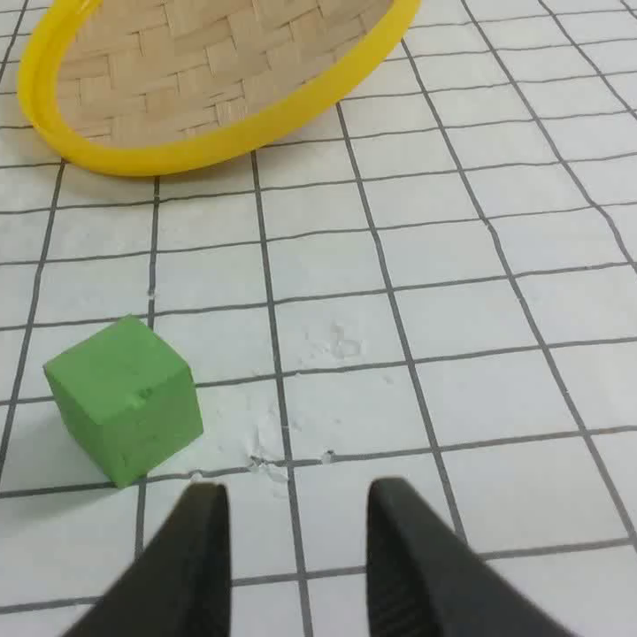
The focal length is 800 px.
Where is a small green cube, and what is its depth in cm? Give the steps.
Location: (121, 381)
Edge pixels: (88, 338), (167, 457)
Apparent span = √((167 - 88)² + (457 - 338)²) = 143 px
Physical span ≈ 4.7 cm
Distance from the camera = focal length · physical span / apparent span = 800 · 4.7 / 143 = 26.3 cm
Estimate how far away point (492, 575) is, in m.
0.087
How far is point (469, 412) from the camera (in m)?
0.271
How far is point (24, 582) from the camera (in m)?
0.238
